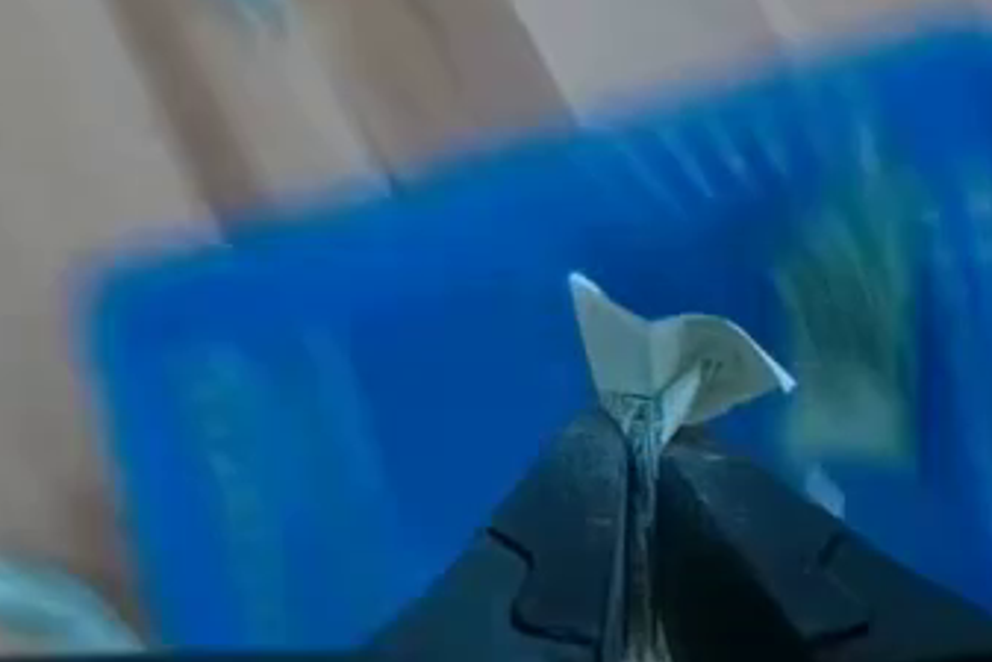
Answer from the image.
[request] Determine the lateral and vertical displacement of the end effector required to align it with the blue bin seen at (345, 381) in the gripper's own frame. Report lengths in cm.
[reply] It's 5.3cm to the left and 3.3cm down.
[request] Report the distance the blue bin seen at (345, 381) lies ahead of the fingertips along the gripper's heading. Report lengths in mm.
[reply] I'd say 82mm.
